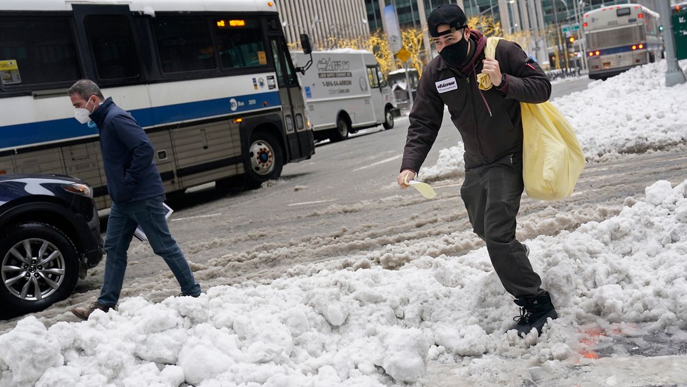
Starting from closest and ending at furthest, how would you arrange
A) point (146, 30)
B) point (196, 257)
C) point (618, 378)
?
point (618, 378), point (196, 257), point (146, 30)

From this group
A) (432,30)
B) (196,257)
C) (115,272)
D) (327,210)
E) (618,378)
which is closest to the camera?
(618,378)

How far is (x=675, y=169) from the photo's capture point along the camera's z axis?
360 inches

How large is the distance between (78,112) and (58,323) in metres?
2.53

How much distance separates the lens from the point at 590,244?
5.05 m

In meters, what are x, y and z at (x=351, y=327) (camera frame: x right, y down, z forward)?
(0.05, 0.83, 4.48)

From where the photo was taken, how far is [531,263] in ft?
16.3

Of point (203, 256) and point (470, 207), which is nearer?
point (470, 207)

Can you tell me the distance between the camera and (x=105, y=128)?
19.4ft

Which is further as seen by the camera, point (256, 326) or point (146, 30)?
point (146, 30)

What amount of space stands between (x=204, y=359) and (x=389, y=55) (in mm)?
68207

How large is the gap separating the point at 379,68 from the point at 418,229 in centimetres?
2289

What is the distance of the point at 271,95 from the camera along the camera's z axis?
1449 cm

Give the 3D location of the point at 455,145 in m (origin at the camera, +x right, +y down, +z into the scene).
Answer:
(2.42, -1.02, 15.58)

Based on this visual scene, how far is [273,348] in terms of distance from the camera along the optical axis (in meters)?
3.99

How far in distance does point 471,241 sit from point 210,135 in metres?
7.45

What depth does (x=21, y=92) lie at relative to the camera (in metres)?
10.5

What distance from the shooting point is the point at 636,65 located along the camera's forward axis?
1394 inches

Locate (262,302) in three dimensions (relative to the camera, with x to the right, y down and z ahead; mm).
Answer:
(-544, 736, 4871)

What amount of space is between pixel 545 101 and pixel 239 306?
90.8 inches

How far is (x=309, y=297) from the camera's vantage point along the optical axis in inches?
185

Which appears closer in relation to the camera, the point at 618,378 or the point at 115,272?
the point at 618,378

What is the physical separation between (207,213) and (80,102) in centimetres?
596
